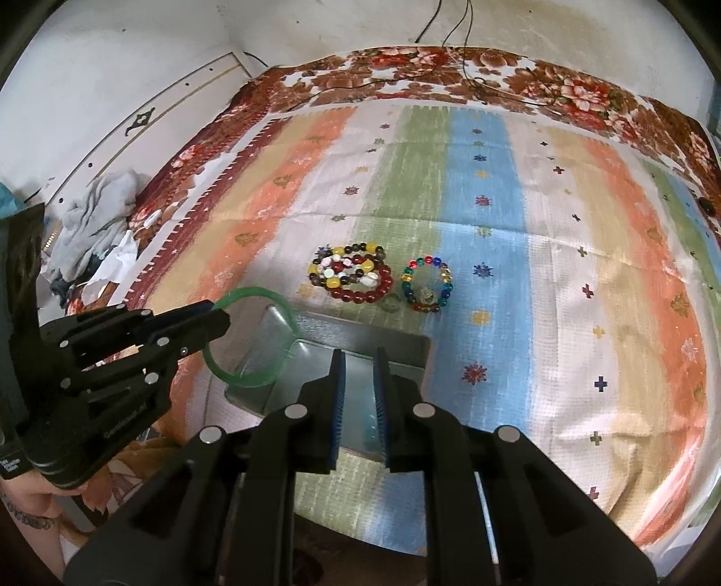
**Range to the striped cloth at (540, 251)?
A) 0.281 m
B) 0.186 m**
A) 0.281 m

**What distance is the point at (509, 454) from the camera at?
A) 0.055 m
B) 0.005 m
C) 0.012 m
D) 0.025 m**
A) 0.055 m

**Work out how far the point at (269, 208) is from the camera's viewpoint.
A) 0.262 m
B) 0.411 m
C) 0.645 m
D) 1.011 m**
B) 0.411 m

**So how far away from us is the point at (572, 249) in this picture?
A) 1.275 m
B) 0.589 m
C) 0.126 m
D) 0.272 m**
D) 0.272 m

